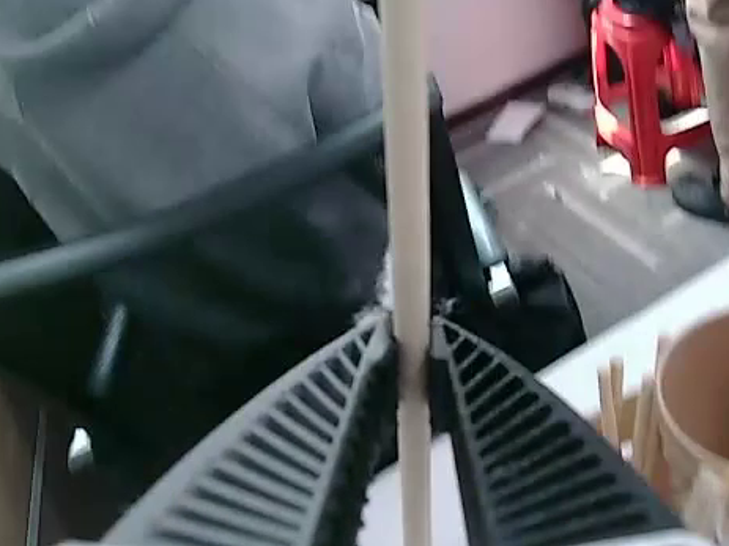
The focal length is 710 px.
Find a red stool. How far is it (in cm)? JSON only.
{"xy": [654, 60], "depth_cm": 177.6}
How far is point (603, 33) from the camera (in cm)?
186.5
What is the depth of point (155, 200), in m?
0.670
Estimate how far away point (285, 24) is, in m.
0.675
